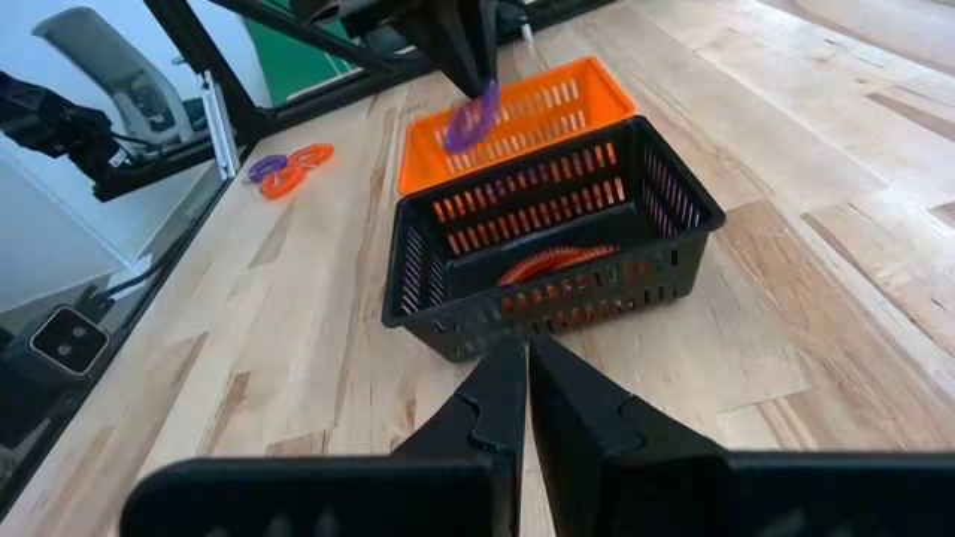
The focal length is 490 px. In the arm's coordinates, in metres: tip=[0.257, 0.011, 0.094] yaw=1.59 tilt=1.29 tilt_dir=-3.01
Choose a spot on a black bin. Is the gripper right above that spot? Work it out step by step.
Black bin: at (655, 209)
Going straight down, the gripper lands: below the picture
Gap right in the picture: about 0.060 m
Gap up in the picture: about 0.158 m
Picture right, in the arm's axes = (cos(yaw), sin(yaw)) = (cos(1.59), sin(1.59)) = (-0.019, 1.000)
Picture up, in the arm's axes = (-sin(yaw), cos(yaw)) = (-1.000, -0.019)
Move = gap right * picture right + gap up * picture up = 0.060 * (-0.019, 1.000) + 0.158 * (-1.000, -0.019) = (-0.159, 0.057) m
Goal = tip + move = (0.257, 0.011) + (-0.159, 0.057) = (0.098, 0.068) m
Length of the move = sqrt((-0.159)^2 + 0.057^2) = 0.169 m
Lined up (within 0.02 m)? 0.169 >= 0.02, so no
